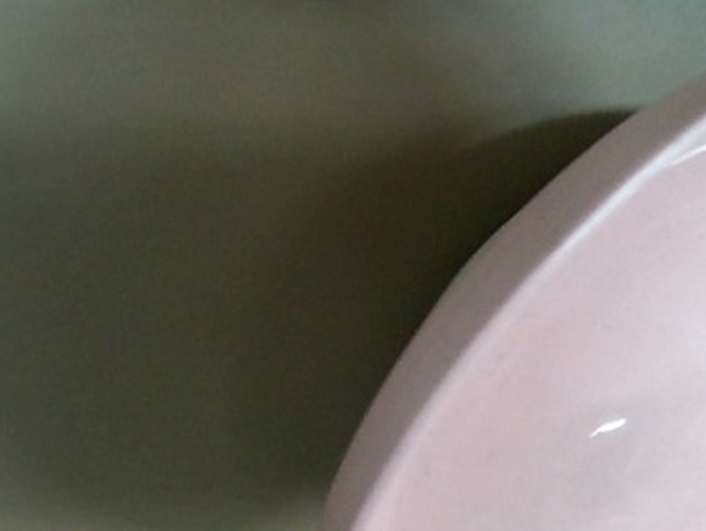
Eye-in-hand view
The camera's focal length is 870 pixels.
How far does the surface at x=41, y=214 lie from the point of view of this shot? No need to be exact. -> In camera coordinates, the surface at x=41, y=214 has a depth of 0.23 m.
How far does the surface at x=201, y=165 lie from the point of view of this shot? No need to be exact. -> In camera coordinates, the surface at x=201, y=165 has a depth of 0.24 m.
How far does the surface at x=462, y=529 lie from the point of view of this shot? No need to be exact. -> In camera coordinates, the surface at x=462, y=529 has a depth of 0.19 m.
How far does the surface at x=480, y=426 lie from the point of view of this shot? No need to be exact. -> In camera coordinates, the surface at x=480, y=426 has a depth of 0.18 m.
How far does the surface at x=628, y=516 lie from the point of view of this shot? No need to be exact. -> In camera coordinates, the surface at x=628, y=516 has a depth of 0.22 m.
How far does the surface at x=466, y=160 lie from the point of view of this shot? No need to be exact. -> In camera coordinates, the surface at x=466, y=160 has a depth of 0.27 m.
